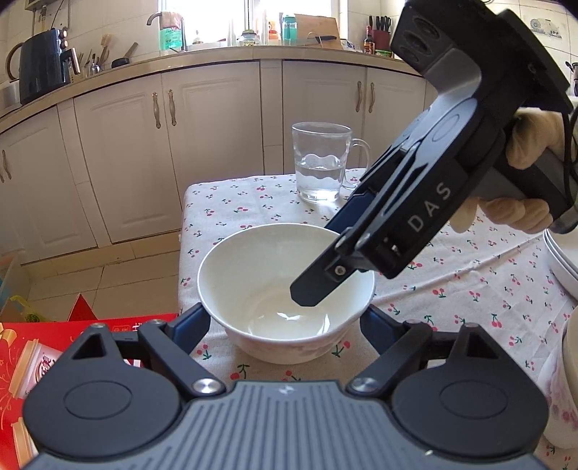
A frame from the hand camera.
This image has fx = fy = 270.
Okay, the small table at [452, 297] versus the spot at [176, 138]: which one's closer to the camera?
small table at [452, 297]

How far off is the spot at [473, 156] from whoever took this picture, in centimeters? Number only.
7.5

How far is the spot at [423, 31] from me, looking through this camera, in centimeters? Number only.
8.6

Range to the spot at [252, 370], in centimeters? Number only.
15.9

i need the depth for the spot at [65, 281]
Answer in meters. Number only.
0.982

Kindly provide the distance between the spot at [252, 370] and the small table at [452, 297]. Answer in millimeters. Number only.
184

